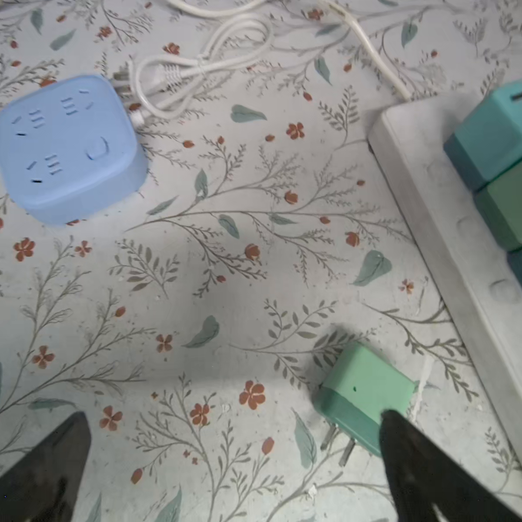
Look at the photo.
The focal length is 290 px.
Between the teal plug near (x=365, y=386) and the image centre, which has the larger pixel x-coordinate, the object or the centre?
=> The object
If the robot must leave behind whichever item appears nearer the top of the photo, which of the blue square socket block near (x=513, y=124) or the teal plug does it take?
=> The teal plug
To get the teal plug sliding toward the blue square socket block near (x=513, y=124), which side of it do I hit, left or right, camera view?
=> Left
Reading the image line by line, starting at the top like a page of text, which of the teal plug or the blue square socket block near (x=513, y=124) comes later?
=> The teal plug
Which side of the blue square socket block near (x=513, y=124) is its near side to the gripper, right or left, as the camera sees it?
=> Left
